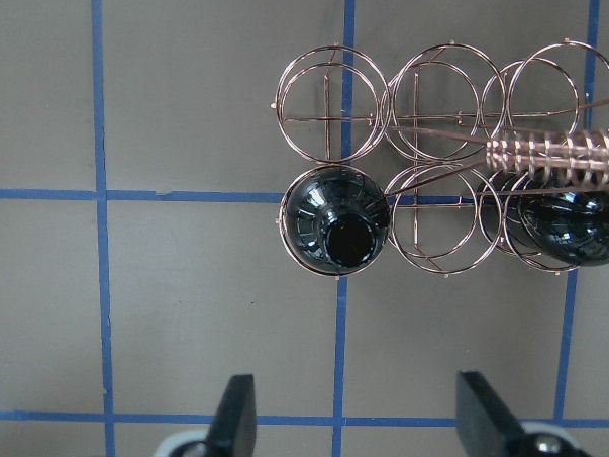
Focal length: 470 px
Prompt: aligned with the bottle at x=329, y=241 within 20 mm? (yes/no)
Response: no

